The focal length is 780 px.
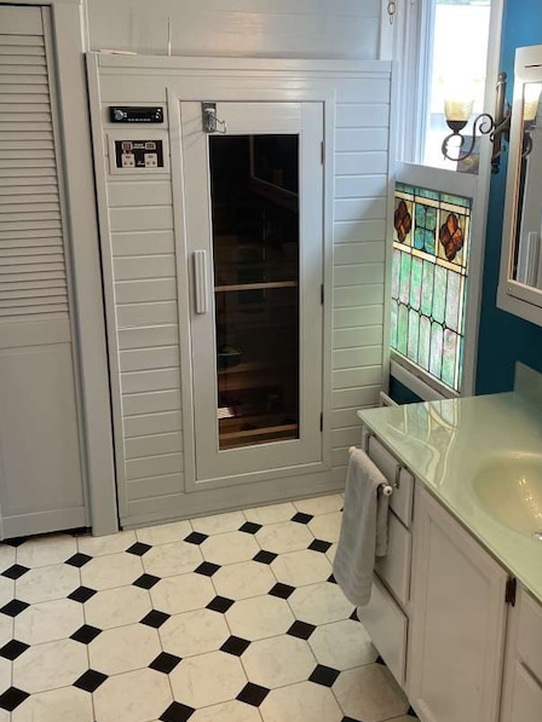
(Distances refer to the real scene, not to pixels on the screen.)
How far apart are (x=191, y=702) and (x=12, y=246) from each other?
175 cm

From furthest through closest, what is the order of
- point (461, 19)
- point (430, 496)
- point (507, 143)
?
point (461, 19) → point (507, 143) → point (430, 496)

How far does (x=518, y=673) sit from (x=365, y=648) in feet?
3.56

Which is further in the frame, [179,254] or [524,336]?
[179,254]

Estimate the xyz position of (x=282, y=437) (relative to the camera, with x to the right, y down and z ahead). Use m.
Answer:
(0.05, 0.35, 3.61)

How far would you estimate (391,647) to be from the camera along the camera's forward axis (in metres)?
2.42

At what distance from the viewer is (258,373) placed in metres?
3.52

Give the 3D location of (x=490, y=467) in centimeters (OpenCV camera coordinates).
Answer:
(61, 29, 216)

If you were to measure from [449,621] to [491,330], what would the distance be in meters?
1.08

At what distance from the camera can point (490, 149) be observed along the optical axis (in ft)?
8.48

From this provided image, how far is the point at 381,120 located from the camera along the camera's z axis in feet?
10.8

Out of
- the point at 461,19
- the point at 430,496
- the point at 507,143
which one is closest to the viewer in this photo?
the point at 430,496

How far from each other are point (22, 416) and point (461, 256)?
185 centimetres

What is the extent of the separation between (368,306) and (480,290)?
0.83 metres

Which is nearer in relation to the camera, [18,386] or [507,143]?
[507,143]

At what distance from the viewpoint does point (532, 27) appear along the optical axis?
2.29 metres

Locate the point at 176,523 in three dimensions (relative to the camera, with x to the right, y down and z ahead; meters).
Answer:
(-0.41, 0.71, 3.52)

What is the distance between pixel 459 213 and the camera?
9.60 feet

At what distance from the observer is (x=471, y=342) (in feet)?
9.27

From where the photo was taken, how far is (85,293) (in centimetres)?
312

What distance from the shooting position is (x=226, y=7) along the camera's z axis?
3.13m

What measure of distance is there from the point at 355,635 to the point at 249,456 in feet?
3.30
